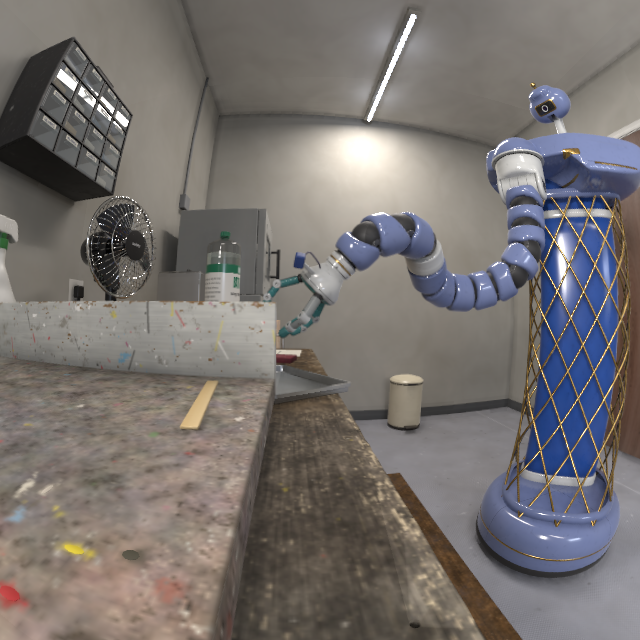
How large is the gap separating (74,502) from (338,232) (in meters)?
2.362

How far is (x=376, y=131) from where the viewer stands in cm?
231.7

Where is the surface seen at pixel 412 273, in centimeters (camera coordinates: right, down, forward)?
(22.6, -11.3, 72.6)

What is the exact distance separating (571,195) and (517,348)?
1979 mm

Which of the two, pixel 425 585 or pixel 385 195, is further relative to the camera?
pixel 385 195

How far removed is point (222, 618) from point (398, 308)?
2397mm

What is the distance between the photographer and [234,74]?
1683 millimetres

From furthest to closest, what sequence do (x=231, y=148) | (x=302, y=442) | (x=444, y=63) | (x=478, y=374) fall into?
(x=478, y=374) > (x=231, y=148) > (x=444, y=63) > (x=302, y=442)

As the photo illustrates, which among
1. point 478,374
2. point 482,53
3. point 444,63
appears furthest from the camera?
point 478,374

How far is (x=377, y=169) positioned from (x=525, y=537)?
2.552m

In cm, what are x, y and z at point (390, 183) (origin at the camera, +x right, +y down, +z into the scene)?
(58.0, -112.2, 233.2)

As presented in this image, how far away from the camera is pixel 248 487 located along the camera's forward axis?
0.316ft

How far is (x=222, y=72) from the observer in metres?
1.643

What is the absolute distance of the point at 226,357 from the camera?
281 mm

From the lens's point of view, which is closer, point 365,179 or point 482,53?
point 482,53

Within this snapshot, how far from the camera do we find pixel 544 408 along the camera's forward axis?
0.884 m

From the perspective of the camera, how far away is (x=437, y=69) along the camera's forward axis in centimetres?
154.8

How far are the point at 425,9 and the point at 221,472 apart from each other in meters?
2.122

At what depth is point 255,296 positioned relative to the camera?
150.3cm

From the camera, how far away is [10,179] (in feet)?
1.381

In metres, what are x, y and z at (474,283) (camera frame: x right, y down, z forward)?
(0.439, -0.104, 0.801)

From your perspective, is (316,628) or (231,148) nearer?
(316,628)

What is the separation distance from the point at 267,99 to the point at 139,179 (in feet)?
4.954
